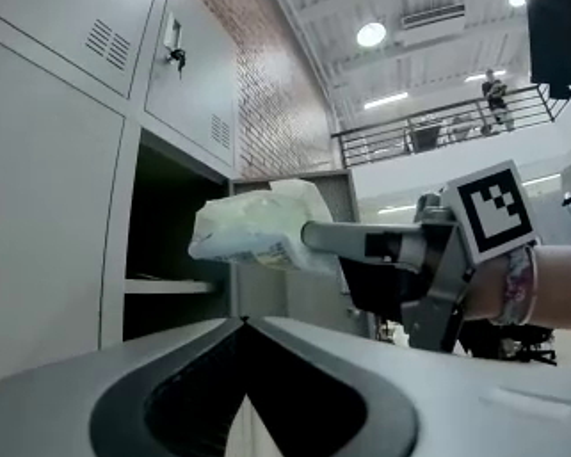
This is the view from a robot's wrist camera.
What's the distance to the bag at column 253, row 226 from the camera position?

0.25 meters.

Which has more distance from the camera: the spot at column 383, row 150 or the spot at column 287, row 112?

The spot at column 383, row 150.

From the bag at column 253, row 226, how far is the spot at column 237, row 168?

0.36 meters.

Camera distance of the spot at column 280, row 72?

2.61 meters.

